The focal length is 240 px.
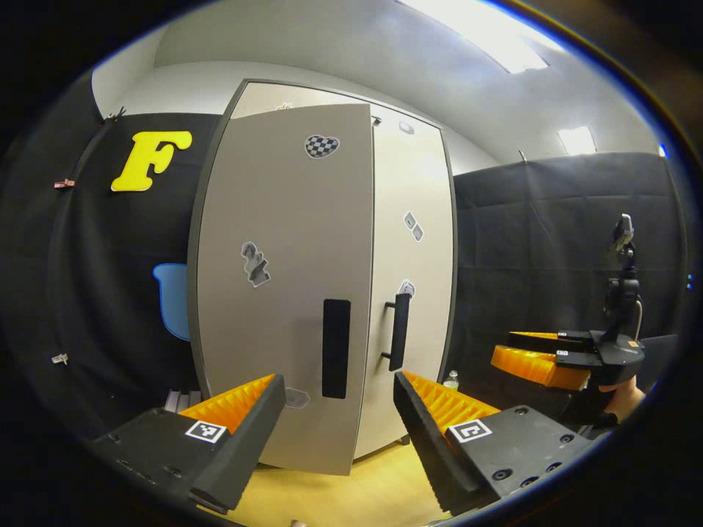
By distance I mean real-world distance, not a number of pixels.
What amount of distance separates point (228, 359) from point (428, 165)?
611mm

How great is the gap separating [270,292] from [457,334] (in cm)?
125.3

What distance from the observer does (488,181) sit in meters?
1.092

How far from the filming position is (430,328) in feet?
1.554

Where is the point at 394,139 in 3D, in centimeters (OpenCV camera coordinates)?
(10.1, -32.3, 46.2)

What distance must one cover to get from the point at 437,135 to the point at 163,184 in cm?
92.7

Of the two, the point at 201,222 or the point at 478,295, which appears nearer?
the point at 201,222

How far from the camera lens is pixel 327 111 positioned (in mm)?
305

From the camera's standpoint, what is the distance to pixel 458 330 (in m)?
1.219

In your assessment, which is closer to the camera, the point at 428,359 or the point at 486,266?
the point at 428,359

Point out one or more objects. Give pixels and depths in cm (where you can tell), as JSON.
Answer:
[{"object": "light wooden floor", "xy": [377, 490]}, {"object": "tall grey shoe cabinet", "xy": [319, 293], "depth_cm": 30.0}, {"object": "small bottle", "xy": [452, 378], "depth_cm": 74.6}, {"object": "black handle", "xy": [335, 348]}]

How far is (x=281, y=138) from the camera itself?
305 millimetres

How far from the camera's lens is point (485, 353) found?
3.409 ft

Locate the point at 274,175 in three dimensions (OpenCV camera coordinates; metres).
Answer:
(-0.110, -0.146, 0.304)

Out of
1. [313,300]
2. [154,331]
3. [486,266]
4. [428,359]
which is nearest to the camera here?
[313,300]

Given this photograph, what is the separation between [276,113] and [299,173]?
15.2 cm

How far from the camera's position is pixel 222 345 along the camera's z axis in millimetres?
297

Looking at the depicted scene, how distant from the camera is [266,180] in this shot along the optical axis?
0.304 m
